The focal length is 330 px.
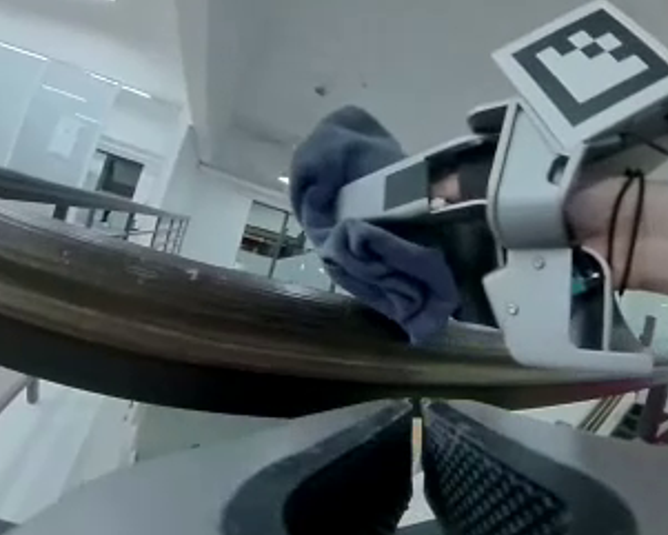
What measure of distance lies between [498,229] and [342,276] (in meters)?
0.101

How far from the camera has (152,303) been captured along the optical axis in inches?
6.99

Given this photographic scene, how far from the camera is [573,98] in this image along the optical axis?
10.0 cm

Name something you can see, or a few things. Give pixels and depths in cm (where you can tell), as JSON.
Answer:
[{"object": "cloth", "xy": [369, 229], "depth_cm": 17.6}, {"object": "handrail", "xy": [36, 307]}]

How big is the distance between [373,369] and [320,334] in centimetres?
4.6

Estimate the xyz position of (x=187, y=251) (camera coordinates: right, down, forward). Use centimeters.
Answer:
(-308.7, -28.9, 707.1)

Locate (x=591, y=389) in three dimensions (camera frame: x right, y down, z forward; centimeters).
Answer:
(33.0, 17.5, 35.2)

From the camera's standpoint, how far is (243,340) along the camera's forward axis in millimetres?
194

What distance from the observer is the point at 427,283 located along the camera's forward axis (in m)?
0.182

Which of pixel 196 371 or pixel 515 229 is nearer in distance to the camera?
pixel 515 229

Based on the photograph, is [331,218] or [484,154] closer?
[484,154]

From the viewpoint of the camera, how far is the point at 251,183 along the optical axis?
717.8cm

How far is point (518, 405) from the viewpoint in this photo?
0.303 m

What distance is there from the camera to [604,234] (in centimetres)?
11.7

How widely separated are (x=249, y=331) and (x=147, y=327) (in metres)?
0.055

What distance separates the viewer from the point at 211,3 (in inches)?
65.57

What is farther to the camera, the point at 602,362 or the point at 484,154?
the point at 484,154

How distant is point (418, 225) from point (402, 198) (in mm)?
17
